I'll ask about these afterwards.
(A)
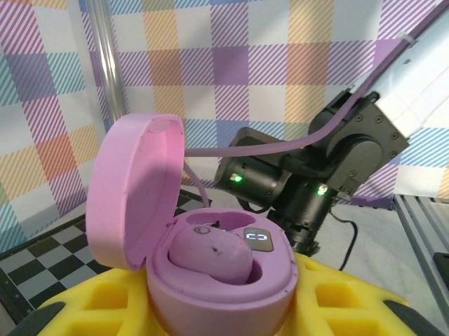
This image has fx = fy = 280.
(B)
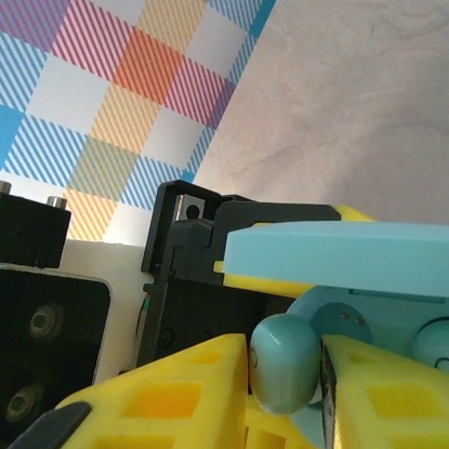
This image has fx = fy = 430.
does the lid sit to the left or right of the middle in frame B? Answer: right
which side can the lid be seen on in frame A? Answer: left
